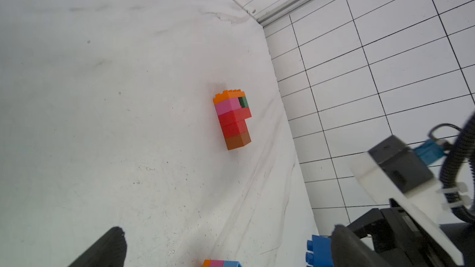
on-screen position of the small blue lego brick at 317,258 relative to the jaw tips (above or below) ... below
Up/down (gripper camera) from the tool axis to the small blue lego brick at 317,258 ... down
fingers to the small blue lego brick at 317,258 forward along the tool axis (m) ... 0.064
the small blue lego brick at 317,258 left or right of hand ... right
